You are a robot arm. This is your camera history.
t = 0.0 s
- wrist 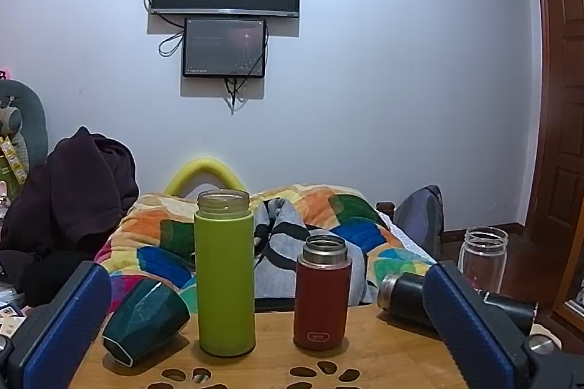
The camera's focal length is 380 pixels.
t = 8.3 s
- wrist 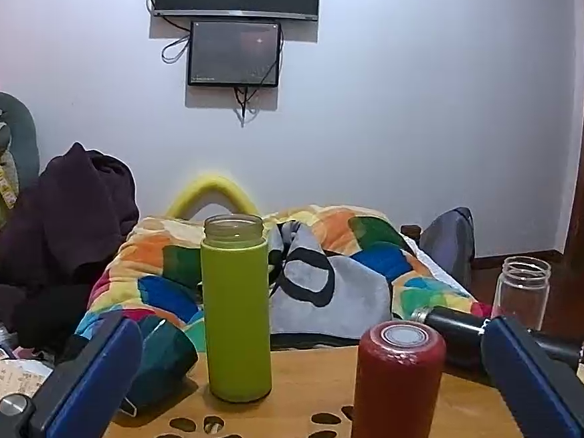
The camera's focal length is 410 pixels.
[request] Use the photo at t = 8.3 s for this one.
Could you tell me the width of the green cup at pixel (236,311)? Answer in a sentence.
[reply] Measured across, the green cup at pixel (236,311) comes to 2.4 inches.
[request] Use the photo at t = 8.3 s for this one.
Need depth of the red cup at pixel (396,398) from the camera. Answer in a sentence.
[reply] Judging by eye, the red cup at pixel (396,398) is 9.6 inches from the camera.
